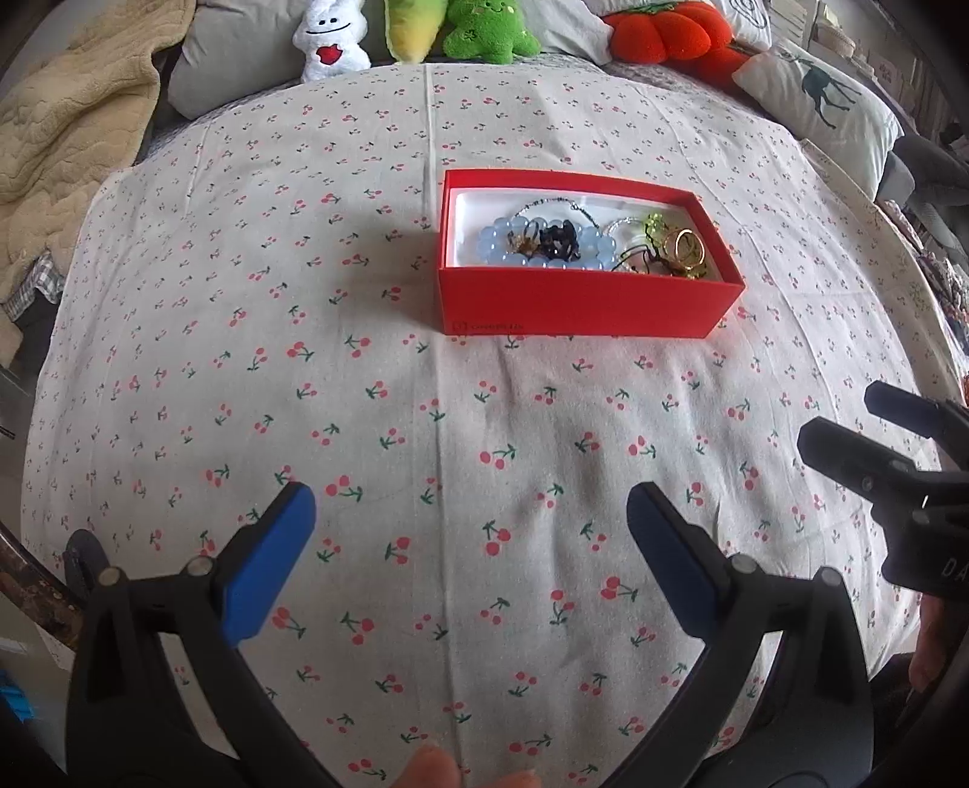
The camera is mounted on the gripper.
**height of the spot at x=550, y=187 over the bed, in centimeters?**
3.7

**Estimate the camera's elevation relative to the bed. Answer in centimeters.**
17.6

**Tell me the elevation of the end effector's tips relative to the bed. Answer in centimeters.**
4.4

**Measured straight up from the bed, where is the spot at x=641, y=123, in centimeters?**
1.7

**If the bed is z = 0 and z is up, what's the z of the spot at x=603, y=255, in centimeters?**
3.5

